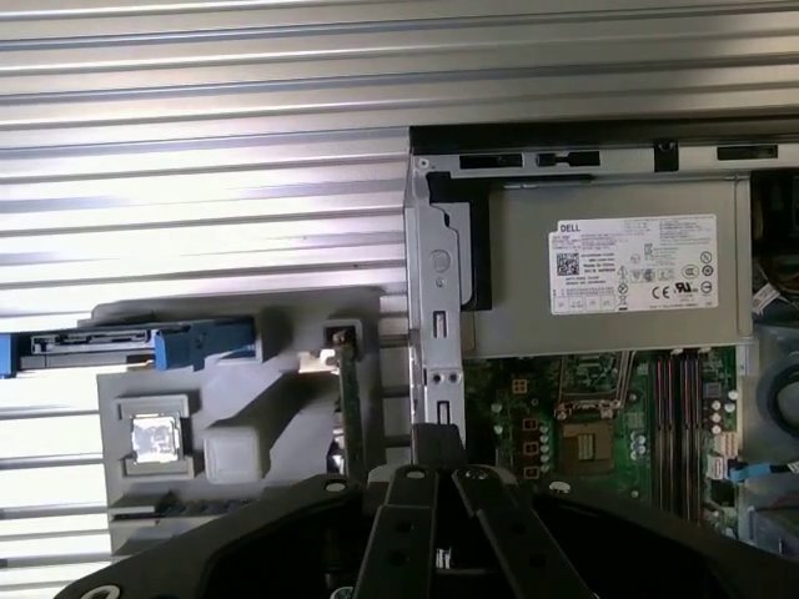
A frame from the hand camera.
Across, is the processor chip near (154,431) bigger than 1.6 centimetres? Answer in JSON. Answer: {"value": true}
